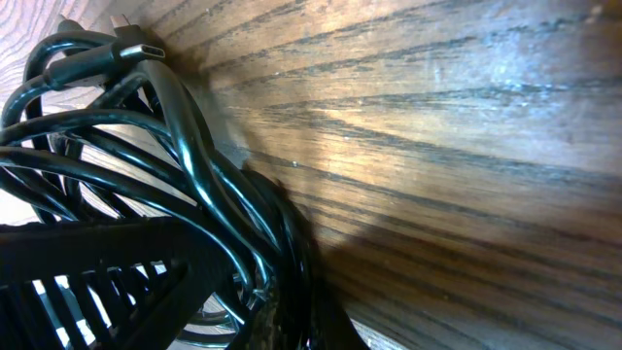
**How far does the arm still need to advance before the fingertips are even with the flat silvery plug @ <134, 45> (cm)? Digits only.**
3.3

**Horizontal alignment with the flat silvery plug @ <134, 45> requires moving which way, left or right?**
left

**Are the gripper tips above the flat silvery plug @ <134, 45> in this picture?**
no

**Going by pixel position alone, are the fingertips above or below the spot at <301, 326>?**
above

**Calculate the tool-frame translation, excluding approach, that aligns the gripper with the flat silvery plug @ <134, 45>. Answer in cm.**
5.4 left, 6.7 up

